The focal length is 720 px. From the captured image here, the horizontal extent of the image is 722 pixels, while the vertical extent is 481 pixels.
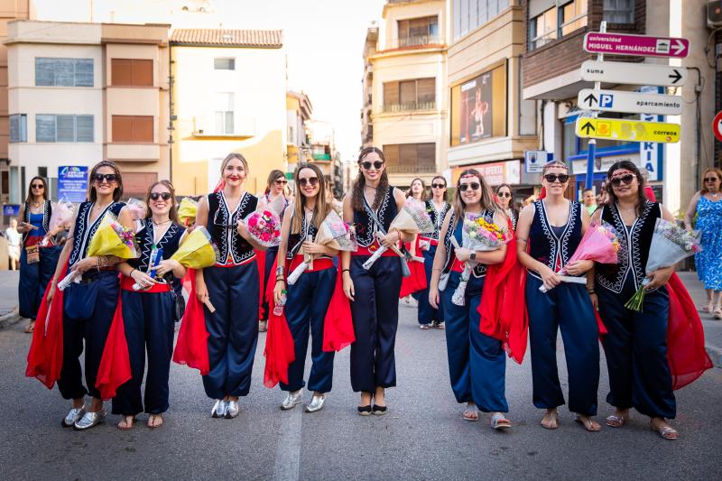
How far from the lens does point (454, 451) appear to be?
16.1ft

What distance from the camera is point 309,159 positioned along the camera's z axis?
69.9m

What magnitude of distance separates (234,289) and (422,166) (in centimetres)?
4265

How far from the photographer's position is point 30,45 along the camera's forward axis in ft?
143

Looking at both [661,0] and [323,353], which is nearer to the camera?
[323,353]

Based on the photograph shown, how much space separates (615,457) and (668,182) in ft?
48.1

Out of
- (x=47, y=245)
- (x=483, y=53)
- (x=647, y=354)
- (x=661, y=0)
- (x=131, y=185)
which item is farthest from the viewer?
(x=131, y=185)

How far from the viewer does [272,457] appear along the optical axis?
4.78m

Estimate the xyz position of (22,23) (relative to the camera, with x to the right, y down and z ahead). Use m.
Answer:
(-20.50, -13.10, 43.28)

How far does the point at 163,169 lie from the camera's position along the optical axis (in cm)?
4500

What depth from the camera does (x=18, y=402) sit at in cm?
620

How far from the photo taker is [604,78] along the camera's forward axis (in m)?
12.0

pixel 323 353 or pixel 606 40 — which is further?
pixel 606 40

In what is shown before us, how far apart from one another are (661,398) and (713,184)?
19.0 feet

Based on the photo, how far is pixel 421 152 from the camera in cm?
4781

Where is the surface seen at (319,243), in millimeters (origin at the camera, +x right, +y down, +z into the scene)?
(-331, 22, 5770)

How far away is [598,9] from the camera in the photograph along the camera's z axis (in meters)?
19.5

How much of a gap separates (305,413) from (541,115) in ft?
72.0

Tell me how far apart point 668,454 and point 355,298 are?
8.35 feet

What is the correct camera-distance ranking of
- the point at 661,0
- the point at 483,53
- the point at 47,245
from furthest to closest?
the point at 483,53 > the point at 661,0 > the point at 47,245

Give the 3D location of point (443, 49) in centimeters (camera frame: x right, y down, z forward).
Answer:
(539, -1248, 4666)

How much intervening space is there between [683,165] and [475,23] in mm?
14927

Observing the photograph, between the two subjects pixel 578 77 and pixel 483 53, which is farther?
pixel 483 53
